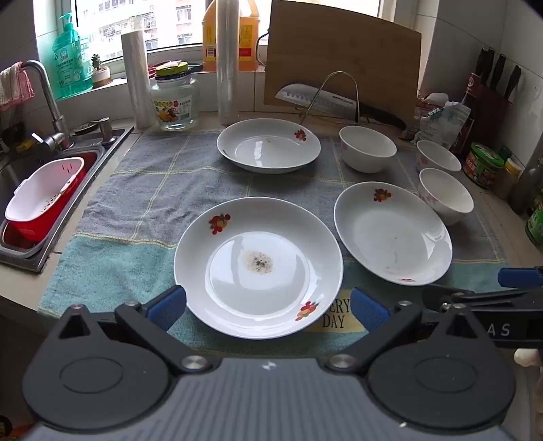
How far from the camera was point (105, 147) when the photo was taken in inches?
19.11

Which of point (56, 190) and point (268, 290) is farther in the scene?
point (56, 190)

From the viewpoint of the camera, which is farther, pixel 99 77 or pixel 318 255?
pixel 99 77

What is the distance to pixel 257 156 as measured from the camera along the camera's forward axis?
0.438 meters

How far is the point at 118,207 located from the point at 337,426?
40.4 centimetres

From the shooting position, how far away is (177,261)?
256 mm

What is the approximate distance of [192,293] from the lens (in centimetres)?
24.2

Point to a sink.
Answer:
(20, 170)

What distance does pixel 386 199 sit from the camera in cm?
36.4

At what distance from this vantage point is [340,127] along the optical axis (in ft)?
1.831

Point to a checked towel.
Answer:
[143,190]

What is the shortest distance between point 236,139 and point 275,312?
1.099ft

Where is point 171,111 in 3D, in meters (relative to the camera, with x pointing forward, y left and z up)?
(0.474, 0.209, 0.251)

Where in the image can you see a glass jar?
[175, 102]

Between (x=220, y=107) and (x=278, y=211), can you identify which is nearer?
(x=278, y=211)

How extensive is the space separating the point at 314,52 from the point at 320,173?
275mm

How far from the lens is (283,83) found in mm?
467

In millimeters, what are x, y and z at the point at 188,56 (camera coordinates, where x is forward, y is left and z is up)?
(565, 224, 483)

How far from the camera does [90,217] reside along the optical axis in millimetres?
320

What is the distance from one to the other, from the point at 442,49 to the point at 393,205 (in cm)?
49.7
